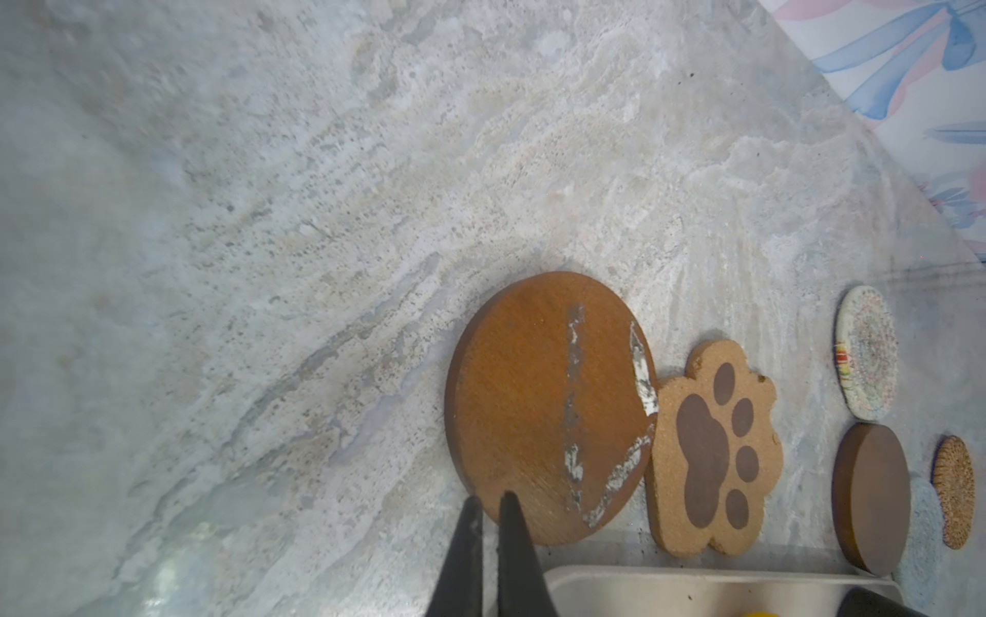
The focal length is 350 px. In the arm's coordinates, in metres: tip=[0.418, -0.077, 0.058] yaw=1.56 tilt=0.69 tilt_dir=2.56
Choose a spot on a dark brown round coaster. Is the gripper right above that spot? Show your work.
Dark brown round coaster: pixel (871, 483)
Spot straight below the gripper: (435, 468)
Gap right in the image ≈ 0.350 m
Gap up in the image ≈ -0.054 m
Image right, in the arm's axes = (cos(yaw), sin(yaw)) = (cos(1.56), sin(1.56)) = (0.011, 1.000)
Image up, in the arm's axes = (-sin(yaw), cos(yaw)) = (-1.000, 0.011)
Move = gap right · image right + gap up · image up = 0.350 · (0.011, 1.000) + (-0.054) · (-1.000, 0.011) = (0.058, 0.349) m
New position = tip + move = (0.418, -0.077) + (0.058, 0.349) = (0.476, 0.272) m
Distance to move = √(0.058² + 0.349²) = 0.354 m
Lined up (within 0.02 m)? 0.354 ≥ 0.02, so no
